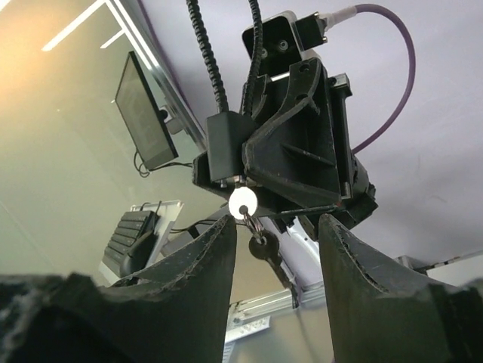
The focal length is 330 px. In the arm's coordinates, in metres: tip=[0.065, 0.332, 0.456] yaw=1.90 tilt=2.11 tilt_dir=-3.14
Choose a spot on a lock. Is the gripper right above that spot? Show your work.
Lock: pixel (228, 147)
Where the gripper would land: (276, 220)
Gap right in the image ≈ -0.002 m
Gap up in the image ≈ 0.001 m
Image right, in the arm's axes = (cos(yaw), sin(yaw)) = (cos(1.90), sin(1.90)) = (-0.323, 0.946)
Image up, in the arm's axes = (-sin(yaw), cos(yaw)) = (-0.946, -0.323)
Move = gap right * image right + gap up * image up = -0.002 * (-0.323, 0.946) + 0.001 * (-0.946, -0.323) = (0.000, -0.002) m
Goal = tip + move = (0.065, 0.332) + (0.000, -0.002) = (0.065, 0.330) m
Distance to move = sqrt(0.000^2 + (-0.002)^2) = 0.002 m
Lined up (within 0.02 m)? 0.002 < 0.02, so yes
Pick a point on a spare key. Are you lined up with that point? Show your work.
Spare key: pixel (265, 248)
Where the gripper would land: (276, 220)
Gap right in the image ≈ -0.010 m
Gap up in the image ≈ -0.003 m
Image right, in the arm's axes = (cos(yaw), sin(yaw)) = (cos(1.90), sin(1.90)) = (-0.323, 0.946)
Image up, in the arm's axes = (-sin(yaw), cos(yaw)) = (-0.946, -0.323)
Move = gap right * image right + gap up * image up = -0.010 * (-0.323, 0.946) + (-0.003) * (-0.946, -0.323) = (0.006, -0.008) m
Goal = tip + move = (0.065, 0.332) + (0.006, -0.008) = (0.071, 0.324) m
Distance to move = sqrt(0.006^2 + (-0.008)^2) = 0.010 m
Lined up (within 0.02 m)? 0.010 < 0.02, so yes
